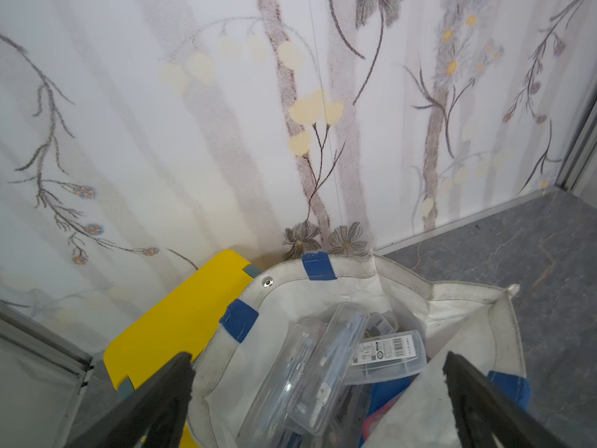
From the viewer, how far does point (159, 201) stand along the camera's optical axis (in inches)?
16.25

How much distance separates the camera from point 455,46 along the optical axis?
0.378m

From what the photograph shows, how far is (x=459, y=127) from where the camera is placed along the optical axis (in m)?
0.457

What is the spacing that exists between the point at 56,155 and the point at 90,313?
288 millimetres

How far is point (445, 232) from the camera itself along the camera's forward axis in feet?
1.776

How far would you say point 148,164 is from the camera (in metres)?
0.380

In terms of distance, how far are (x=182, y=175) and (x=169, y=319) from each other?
0.196m

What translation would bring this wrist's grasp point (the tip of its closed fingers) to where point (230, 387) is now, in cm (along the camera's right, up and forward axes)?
(-7.3, -9.8, 15.4)

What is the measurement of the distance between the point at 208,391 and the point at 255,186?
286mm

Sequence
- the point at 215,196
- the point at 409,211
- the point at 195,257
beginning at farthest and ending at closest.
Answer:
the point at 409,211 > the point at 195,257 > the point at 215,196

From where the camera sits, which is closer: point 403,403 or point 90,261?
point 403,403

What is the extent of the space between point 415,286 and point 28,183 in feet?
1.643

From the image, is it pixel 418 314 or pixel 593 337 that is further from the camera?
pixel 593 337

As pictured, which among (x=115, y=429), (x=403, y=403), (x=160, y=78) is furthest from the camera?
(x=160, y=78)

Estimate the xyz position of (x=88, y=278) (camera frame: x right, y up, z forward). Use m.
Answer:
(-0.356, -0.087, 0.458)

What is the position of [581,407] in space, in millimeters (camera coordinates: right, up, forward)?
(362, -219, 293)

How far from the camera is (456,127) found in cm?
45.6

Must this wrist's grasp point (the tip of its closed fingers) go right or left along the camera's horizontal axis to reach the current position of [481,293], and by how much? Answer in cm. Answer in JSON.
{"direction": "right", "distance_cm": 16.1}

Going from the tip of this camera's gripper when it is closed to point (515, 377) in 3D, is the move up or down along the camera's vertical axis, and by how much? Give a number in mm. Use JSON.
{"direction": "down", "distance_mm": 65}

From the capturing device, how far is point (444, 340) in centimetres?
27.0

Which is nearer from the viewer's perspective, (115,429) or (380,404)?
(115,429)

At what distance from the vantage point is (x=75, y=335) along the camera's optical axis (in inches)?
20.33

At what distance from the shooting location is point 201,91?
34.4 centimetres

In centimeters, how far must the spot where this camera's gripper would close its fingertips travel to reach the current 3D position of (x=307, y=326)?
25.9

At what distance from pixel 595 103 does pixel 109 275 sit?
101.0 cm

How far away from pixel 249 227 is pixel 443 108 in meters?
0.407

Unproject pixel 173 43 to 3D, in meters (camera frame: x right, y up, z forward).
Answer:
(-0.149, 0.204, 0.312)
